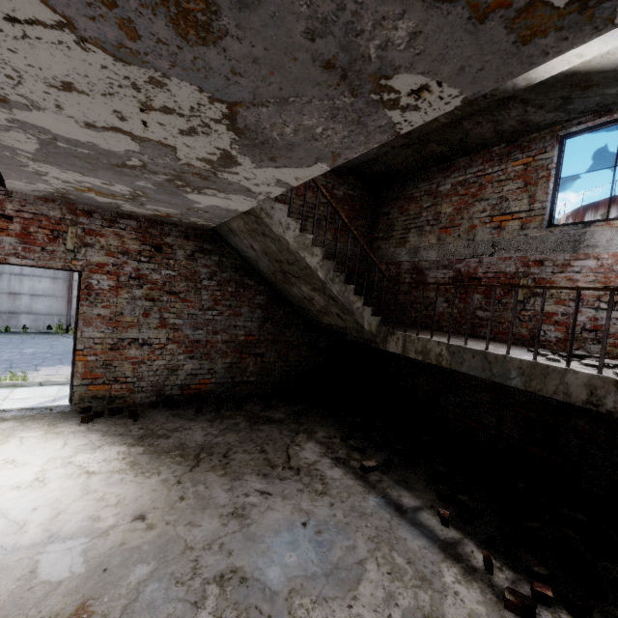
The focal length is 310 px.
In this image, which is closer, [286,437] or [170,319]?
[286,437]

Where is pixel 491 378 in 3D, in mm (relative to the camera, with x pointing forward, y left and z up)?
(3559, -2107, -795)

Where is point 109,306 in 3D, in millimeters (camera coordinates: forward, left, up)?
(4996, 3224, 39)

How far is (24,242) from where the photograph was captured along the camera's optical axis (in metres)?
4.39

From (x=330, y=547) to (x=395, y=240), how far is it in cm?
596

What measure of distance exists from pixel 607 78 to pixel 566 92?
1.24ft

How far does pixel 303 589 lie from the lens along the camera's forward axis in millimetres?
2352

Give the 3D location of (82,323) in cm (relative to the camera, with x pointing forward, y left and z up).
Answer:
(484, 354, -23)

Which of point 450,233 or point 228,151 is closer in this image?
point 228,151

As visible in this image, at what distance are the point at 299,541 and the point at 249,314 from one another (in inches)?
163

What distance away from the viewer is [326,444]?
469 cm

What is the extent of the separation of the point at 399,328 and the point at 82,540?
4.84 metres

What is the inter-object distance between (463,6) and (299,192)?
5.82m

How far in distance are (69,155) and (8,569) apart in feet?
10.7

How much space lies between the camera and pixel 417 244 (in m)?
6.56

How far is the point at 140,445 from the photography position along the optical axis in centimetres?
409

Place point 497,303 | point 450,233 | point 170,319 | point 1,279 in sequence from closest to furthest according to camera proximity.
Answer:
point 497,303, point 170,319, point 450,233, point 1,279

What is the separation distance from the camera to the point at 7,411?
4598 millimetres

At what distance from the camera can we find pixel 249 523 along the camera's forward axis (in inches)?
116

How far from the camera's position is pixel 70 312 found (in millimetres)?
16469

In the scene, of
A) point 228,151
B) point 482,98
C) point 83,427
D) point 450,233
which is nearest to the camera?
point 228,151

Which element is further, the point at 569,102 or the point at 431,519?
the point at 569,102

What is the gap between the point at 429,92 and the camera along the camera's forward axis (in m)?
1.40
